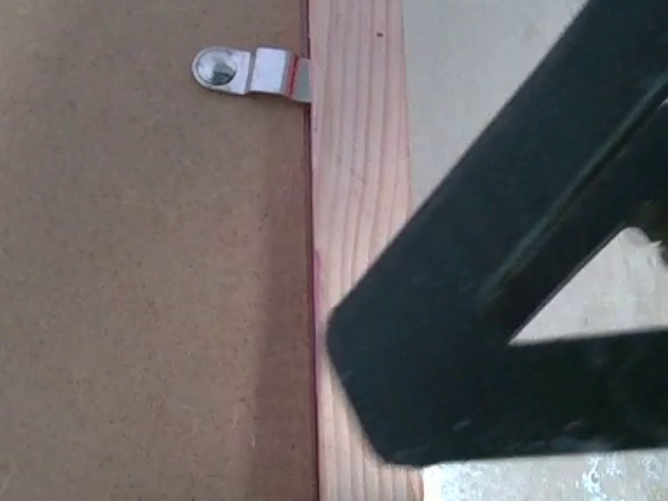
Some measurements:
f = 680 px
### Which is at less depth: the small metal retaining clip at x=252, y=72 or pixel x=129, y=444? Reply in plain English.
That's pixel x=129, y=444.

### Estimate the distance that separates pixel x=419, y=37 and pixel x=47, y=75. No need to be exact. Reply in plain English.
About 14 centimeters.

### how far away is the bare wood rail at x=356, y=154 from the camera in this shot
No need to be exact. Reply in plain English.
Approximately 11 centimeters.

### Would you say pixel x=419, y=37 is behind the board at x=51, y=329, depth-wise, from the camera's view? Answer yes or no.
Yes

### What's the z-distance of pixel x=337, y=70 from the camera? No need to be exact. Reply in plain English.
Around 12 centimeters.

